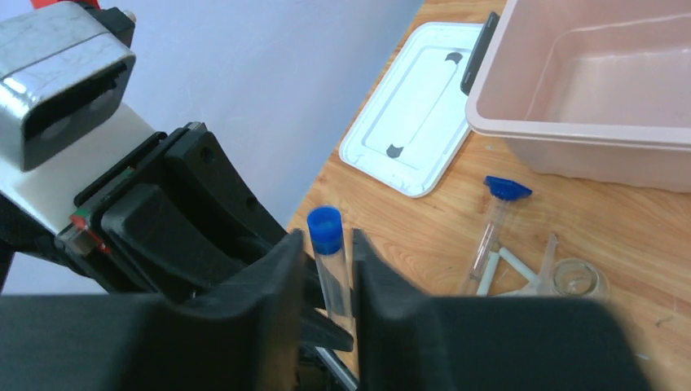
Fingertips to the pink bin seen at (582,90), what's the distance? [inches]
16.9 inches in a straight line.
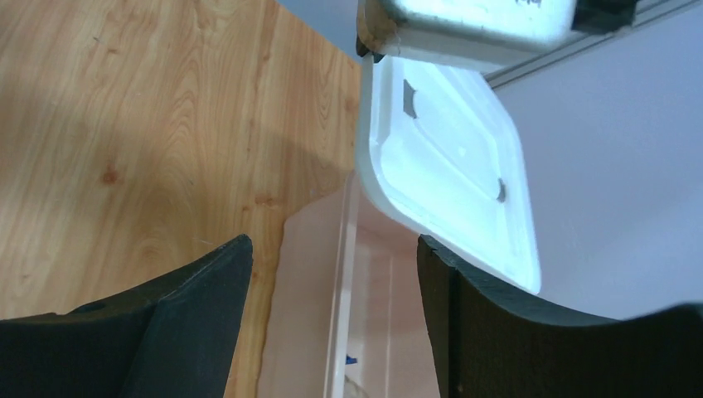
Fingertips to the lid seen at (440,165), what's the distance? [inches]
6.6 inches in a straight line.
